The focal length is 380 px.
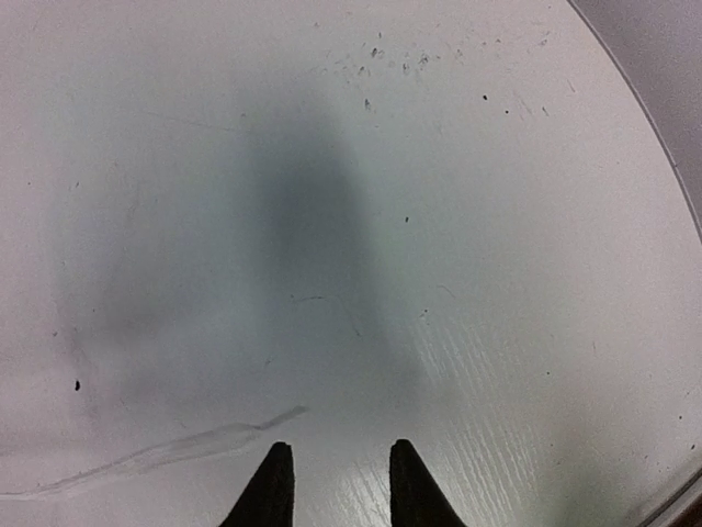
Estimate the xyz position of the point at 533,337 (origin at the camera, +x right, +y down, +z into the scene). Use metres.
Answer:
(0.085, 0.032, 0.151)

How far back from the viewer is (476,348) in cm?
15.1

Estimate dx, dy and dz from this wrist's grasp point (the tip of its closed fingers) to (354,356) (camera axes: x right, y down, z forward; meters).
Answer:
(0.003, -0.014, 0.056)

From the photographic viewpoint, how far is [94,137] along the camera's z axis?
166 millimetres

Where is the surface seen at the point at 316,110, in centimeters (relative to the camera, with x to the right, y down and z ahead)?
(-1.2, -7.2, 16.7)

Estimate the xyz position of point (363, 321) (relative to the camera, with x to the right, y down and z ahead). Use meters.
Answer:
(0.008, 0.023, 0.152)

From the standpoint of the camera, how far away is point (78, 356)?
0.488ft

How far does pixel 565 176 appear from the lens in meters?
0.163

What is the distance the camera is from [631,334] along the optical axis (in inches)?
5.93

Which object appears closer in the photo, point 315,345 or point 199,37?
point 315,345

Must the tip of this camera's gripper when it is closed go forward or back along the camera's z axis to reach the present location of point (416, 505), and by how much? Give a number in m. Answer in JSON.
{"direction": "back", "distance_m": 0.024}

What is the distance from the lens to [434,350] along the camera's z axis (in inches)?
5.93

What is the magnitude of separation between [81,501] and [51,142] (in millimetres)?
199

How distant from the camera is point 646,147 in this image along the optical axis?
167mm

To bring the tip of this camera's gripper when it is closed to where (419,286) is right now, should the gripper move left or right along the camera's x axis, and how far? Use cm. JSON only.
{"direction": "right", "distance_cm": 3.0}

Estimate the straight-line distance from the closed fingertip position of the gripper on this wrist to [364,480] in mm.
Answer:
63

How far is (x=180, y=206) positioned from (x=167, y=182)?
0.015 meters

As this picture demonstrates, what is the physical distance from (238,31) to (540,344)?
0.220m

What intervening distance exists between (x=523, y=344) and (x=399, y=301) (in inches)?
2.34

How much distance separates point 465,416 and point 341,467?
56mm

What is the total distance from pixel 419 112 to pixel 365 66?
0.121 feet

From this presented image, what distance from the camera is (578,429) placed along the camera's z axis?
14.4cm

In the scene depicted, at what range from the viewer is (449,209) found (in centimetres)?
16.0

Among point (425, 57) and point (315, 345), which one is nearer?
point (315, 345)
